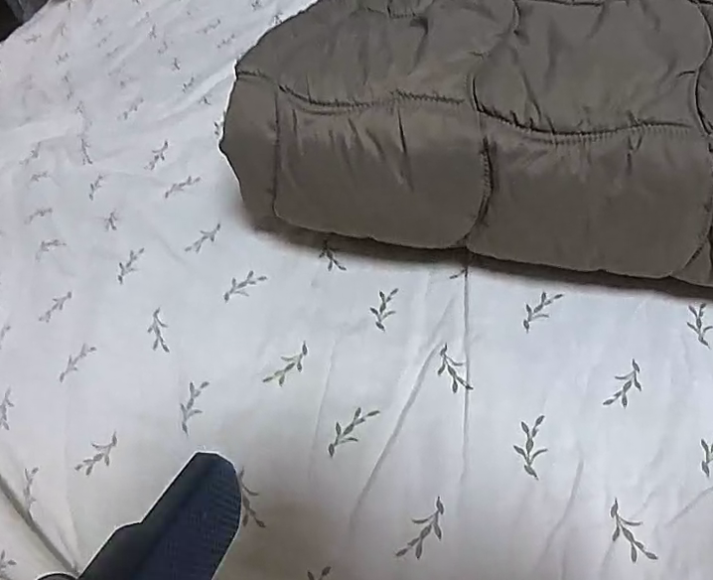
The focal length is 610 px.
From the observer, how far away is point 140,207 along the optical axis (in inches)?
15.18

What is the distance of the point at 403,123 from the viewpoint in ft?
0.82

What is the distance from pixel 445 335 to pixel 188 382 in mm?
126

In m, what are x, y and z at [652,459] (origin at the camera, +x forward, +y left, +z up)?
(0.219, -0.116, -0.069)

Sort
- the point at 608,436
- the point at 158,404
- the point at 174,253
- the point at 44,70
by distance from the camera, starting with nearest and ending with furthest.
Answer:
the point at 608,436
the point at 158,404
the point at 174,253
the point at 44,70

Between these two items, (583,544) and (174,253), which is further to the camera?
(174,253)

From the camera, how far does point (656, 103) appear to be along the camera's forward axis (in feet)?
0.73

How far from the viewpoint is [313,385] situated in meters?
0.28

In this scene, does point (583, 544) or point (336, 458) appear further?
point (336, 458)

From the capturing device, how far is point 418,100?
253 mm

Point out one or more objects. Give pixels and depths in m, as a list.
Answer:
- bed (398, 414): 0.260 m
- folded quilted coat (656, 116): 0.221 m

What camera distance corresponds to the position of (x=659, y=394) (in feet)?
0.78

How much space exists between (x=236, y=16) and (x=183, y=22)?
6.7 cm

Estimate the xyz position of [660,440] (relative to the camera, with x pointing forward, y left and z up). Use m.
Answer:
(0.223, -0.122, -0.063)

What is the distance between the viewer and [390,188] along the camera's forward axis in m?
0.27

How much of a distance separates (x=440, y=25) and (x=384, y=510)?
0.22 metres

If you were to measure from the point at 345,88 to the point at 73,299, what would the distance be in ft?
0.66

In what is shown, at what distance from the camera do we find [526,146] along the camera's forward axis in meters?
0.24
